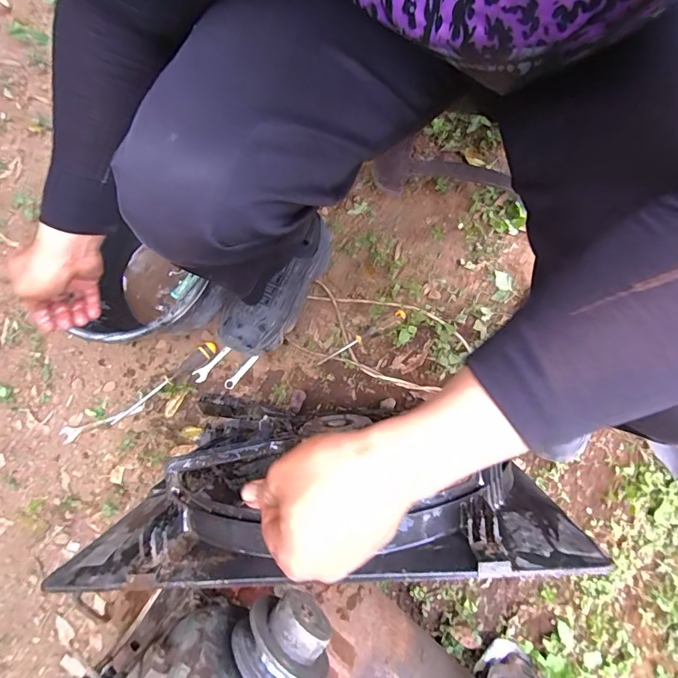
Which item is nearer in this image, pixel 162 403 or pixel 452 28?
pixel 452 28

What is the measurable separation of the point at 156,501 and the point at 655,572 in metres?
0.767

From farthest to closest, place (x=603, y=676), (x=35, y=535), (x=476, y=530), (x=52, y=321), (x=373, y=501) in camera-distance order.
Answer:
(x=35, y=535)
(x=603, y=676)
(x=52, y=321)
(x=476, y=530)
(x=373, y=501)

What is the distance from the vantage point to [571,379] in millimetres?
201

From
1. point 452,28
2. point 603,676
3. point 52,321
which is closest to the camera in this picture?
point 452,28

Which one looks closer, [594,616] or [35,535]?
[594,616]

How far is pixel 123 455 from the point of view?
767 mm

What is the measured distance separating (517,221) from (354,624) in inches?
26.90

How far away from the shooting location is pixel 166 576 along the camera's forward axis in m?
0.336

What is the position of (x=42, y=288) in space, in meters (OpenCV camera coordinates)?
(-0.327, -0.056, 0.459)

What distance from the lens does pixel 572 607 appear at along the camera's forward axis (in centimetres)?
67.6

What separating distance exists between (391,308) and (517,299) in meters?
0.226

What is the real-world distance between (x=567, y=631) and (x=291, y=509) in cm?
68.1

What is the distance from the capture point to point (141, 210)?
0.298 m

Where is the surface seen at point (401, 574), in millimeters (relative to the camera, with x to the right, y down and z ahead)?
(48, 181, 321)

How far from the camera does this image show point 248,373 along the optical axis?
0.787 m

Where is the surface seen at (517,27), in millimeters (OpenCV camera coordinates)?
(111, -193, 259)

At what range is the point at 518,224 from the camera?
75.9cm

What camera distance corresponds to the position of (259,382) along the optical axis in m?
0.782

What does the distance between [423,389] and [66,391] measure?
0.670 m

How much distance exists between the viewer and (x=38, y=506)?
751 millimetres

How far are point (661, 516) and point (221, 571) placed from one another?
27.95 inches

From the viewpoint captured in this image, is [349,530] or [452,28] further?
[452,28]
